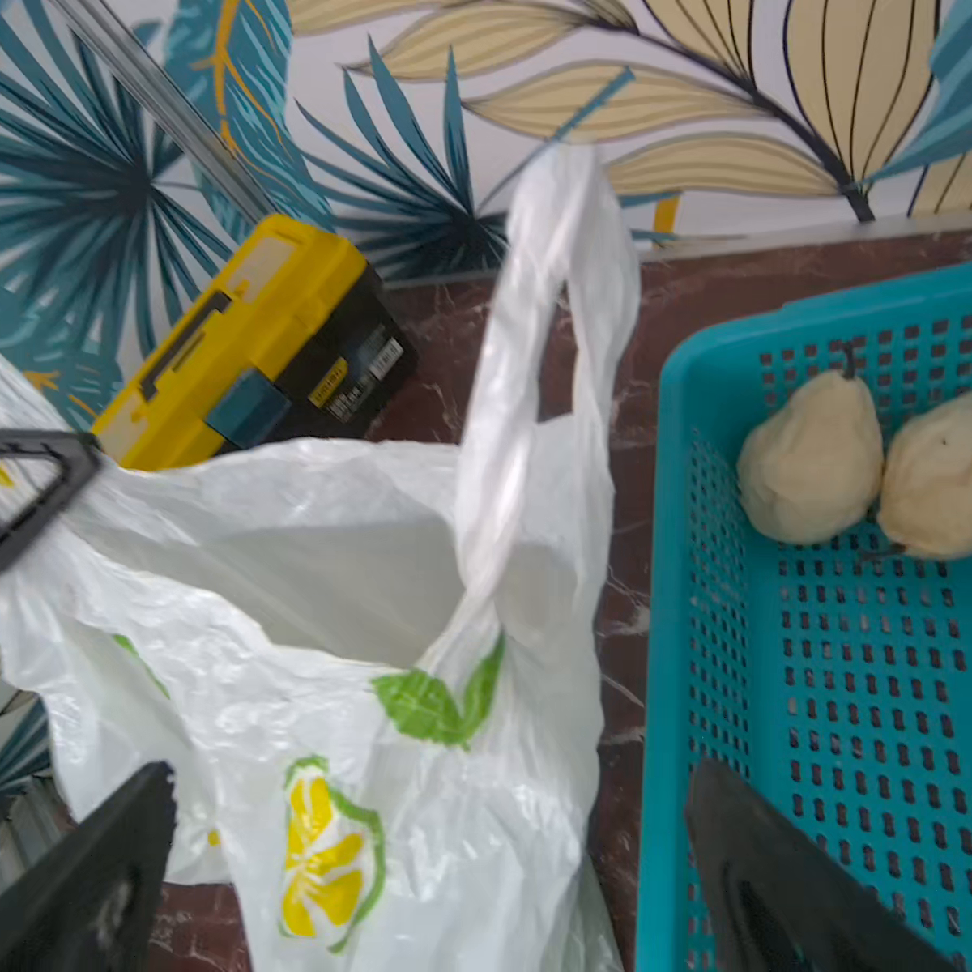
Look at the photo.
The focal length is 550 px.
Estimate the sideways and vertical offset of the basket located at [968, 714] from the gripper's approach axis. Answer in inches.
Shift 10.2 inches to the right and 4.9 inches down.
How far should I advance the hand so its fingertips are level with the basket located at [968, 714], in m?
Estimated 0.127 meters.
